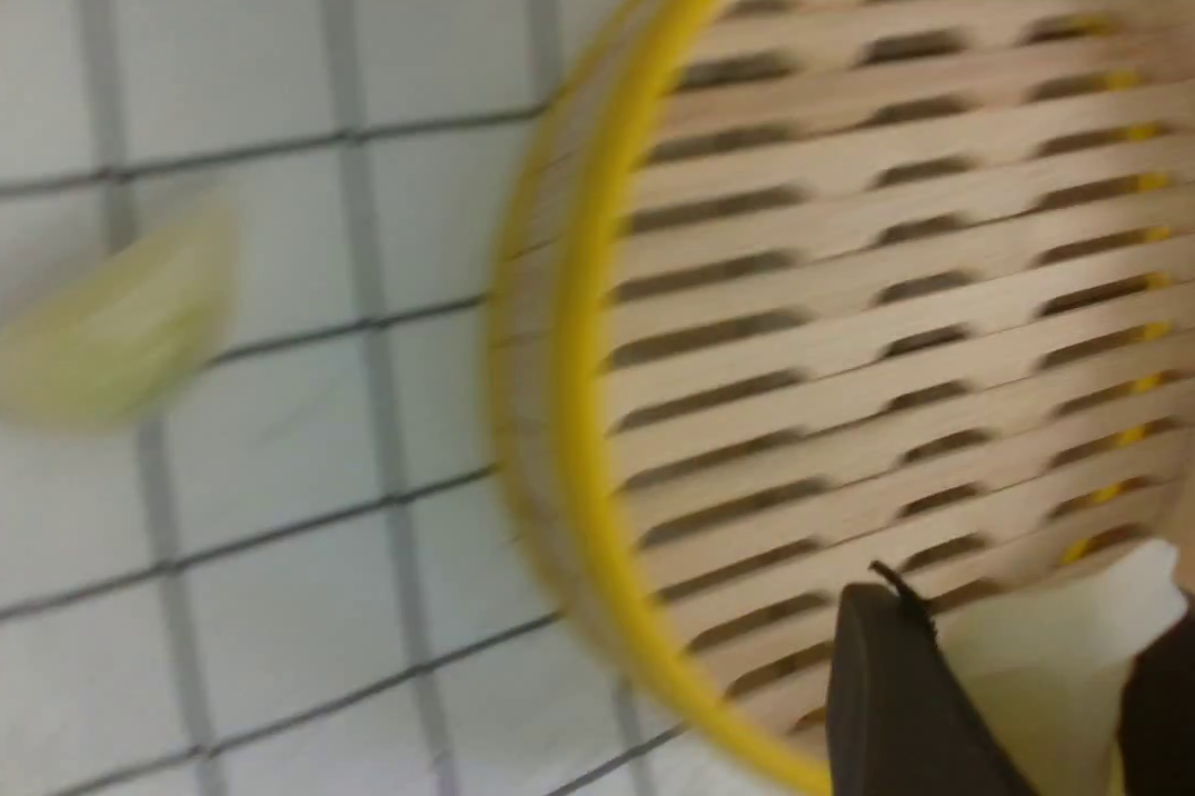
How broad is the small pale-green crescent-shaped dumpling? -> The span of the small pale-green crescent-shaped dumpling from edge to edge is 0.031 m.
